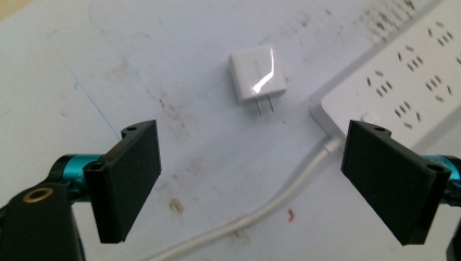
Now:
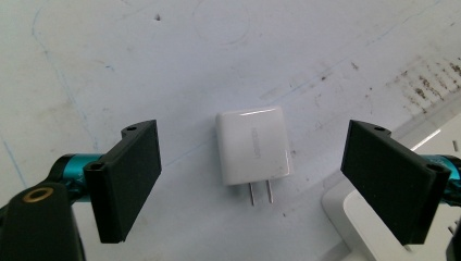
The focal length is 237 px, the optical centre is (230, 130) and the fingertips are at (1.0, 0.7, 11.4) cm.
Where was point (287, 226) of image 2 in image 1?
[287, 129]
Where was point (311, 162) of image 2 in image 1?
[300, 85]
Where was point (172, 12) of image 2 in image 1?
out of view
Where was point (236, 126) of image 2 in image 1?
[243, 62]
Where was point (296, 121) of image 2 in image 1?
[286, 57]
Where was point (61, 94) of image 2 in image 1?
[118, 58]
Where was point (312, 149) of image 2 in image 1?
[300, 76]
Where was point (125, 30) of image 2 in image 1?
[154, 8]
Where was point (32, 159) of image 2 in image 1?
[107, 104]
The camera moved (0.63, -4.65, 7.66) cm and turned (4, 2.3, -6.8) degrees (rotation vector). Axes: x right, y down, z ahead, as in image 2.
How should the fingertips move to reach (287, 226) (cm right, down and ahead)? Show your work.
Same point in image 1: (287, 129)
Lens distortion: small
Corrected for the turn = (287, 129) rotated by (-4, -2.3, 6.8) degrees = (276, 152)
Disparity in y = 152 − 226 = -74 px
Pixels from centre = 152 − 130 = 22 px
Depth = (focal length × move down − pixels from centre × move ahead) ÷ disparity = (237 × (-4.65) − 22 × 7.66) ÷ (-74) = (-1102.05 − 168.52) ÷ (-74) = -1270.57 ÷ (-74) = 17.2 cm
Right of the camera = (x − centre x) × depth ÷ focal length = (287 − 230) × 17.2 ÷ 237 = 4.1 cm
Down from the camera = (y − centre y) × depth ÷ focal length = (226 − 130) × 17.2 ÷ 237 = 7.0 cm
Offset = (right, down, depth) − fingertips = (4.1, 7.0, 17.2) − (1.0, 0.7, 11.4) = (3.1, 6.3, 5.8) cm
Between the fingers? no
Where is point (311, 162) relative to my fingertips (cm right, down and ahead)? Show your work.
Same point in image 1: (300, 85)
Lens distortion: small
Corrected for the turn = (300, 85) rotated by (-4, -2.3, 6.8) degrees = (293, 110)
Disparity in y = 110 − 162 = -52 px
Pixels from centre = 110 − 130 = -20 px
Depth = (focal length × move down − pixels from centre × move ahead) ÷ disparity = (237 × (-4.65) − (-20) × 7.66) ÷ (-52) = (-1102.05 − (-153.2)) ÷ (-52) = -948.85 ÷ (-52) = 18.2 cm
Right of the camera = (x − centre x) × depth ÷ focal length = (311 − 230) × 18.2 ÷ 237 = 6.2 cm
Down from the camera = (y − centre y) × depth ÷ focal length = (162 − 130) × 18.2 ÷ 237 = 2.5 cm
Offset = (right, down, depth) − fingertips = (6.2, 2.5, 18.2) − (1.0, 0.7, 11.4) = (5.2, 1.8, 6.8) cm
Between the fingers? no
